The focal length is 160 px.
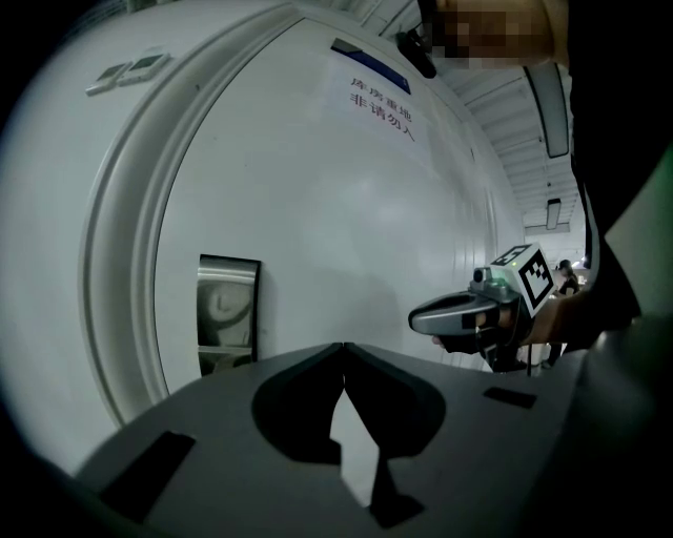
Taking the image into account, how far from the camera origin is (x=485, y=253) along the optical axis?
0.506m

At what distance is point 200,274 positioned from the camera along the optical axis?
0.459ft

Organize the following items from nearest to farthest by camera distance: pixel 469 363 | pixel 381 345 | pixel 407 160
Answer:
pixel 381 345
pixel 407 160
pixel 469 363

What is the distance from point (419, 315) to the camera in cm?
17.7

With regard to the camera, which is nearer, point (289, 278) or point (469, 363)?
point (289, 278)

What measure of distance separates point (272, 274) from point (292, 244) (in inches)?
1.78

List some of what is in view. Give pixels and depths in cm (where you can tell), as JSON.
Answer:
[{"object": "lock plate", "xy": [227, 315], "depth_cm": 15.0}, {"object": "printed sign", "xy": [381, 105]}]

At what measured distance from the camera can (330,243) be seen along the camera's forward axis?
21.6 centimetres

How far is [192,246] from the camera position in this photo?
142 millimetres

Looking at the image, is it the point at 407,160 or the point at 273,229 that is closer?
the point at 273,229

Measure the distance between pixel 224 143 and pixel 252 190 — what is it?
8.5cm

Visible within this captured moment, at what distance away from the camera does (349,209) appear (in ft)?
0.752

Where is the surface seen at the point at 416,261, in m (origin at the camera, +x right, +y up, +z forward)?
(0.155, 0.013, 0.294)

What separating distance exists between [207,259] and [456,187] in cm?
62.7

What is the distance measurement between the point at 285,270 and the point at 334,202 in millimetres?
119

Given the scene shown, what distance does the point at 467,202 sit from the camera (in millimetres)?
435

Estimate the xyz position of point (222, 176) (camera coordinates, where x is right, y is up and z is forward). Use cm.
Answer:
(-14.2, 11.3, 15.4)

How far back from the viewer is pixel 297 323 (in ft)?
0.638
